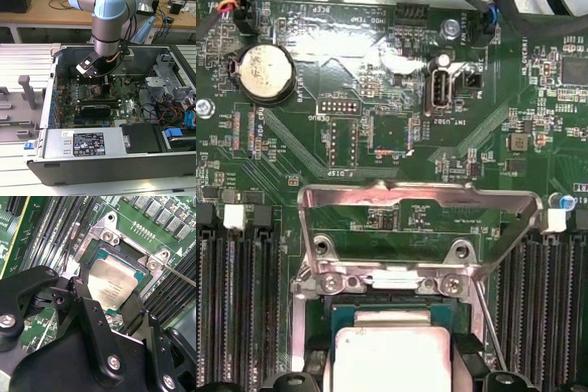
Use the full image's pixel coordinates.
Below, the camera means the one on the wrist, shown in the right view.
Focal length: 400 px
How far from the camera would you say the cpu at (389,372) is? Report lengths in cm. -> about 14.1 cm
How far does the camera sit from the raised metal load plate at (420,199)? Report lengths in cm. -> about 16.2 cm
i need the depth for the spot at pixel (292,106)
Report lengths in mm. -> about 155 mm
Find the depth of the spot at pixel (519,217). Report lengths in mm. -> about 167 mm
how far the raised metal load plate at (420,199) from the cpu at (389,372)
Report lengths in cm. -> about 6.5 cm
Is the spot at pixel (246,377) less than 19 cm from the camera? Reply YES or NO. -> YES
